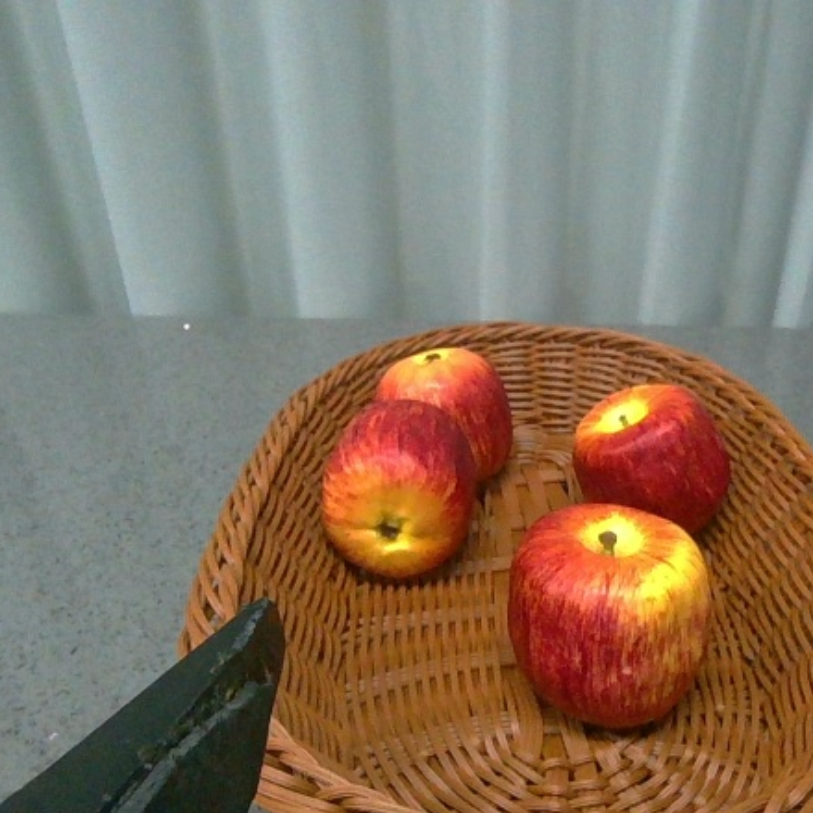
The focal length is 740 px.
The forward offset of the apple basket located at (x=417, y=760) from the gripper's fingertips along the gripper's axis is 8.2 cm.
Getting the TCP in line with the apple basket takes 4.0 cm left and 13.8 cm down.
